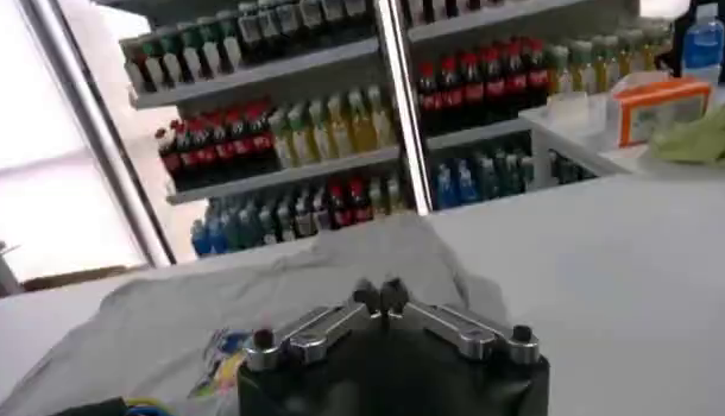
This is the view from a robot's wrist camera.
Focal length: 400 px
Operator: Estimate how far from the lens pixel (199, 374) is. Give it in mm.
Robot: 428 mm
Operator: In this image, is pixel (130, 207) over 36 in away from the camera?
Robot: yes
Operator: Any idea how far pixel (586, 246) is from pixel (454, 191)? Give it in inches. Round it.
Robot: 37 in
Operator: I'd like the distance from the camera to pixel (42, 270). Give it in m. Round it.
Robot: 2.45 m
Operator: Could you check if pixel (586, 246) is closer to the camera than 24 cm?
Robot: no
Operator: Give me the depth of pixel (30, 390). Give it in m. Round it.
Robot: 0.47 m
